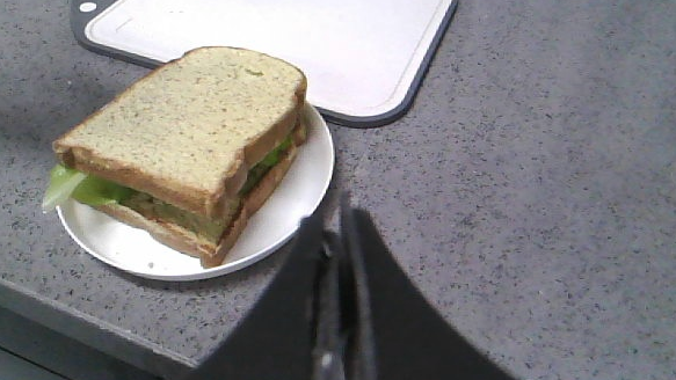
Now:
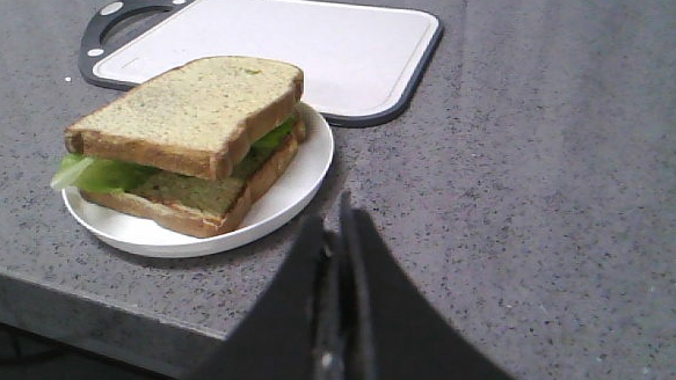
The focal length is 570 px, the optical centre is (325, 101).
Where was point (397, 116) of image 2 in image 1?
[400, 117]
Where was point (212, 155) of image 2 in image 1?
[208, 197]
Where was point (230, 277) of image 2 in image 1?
[222, 305]
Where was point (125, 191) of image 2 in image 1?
[119, 203]
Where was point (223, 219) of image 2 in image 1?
[218, 246]
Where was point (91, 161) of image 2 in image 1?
[83, 177]
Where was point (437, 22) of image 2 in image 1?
out of view
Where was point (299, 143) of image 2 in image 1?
[298, 146]
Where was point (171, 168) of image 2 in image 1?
[164, 199]
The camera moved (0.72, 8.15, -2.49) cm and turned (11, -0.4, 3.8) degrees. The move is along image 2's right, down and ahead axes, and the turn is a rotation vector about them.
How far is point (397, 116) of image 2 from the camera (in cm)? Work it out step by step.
Match in image 1: (400, 117)
Lens distortion: small
Corrected for the turn = (400, 117) rotated by (-11, 0.4, -3.8) degrees = (410, 223)
Shift in y = 223 - 116 = 107 px
Pixels from centre = 223 - 101 = 122 px
Depth = (focal length × move down - pixels from centre × move ahead) / shift = (570 × 8.15 - 122 × (-2.49)) / 107 = (4645.5 - (-303.78)) / 107 = 4949.28 / 107 = 46.3 cm
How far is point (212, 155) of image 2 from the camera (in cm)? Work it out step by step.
Match in image 1: (208, 197)
Lens distortion: small
Corrected for the turn = (208, 197) rotated by (-11, 0.4, -3.8) degrees = (217, 323)
Shift in y = 323 - 155 = 168 px
Pixels from centre = 323 - 101 = 222 px
Depth = (focal length × move down - pixels from centre × move ahead) / shift = (570 × 8.15 - 222 × (-2.49)) / 168 = (4645.5 - (-552.78)) / 168 = 5198.28 / 168 = 30.9 cm
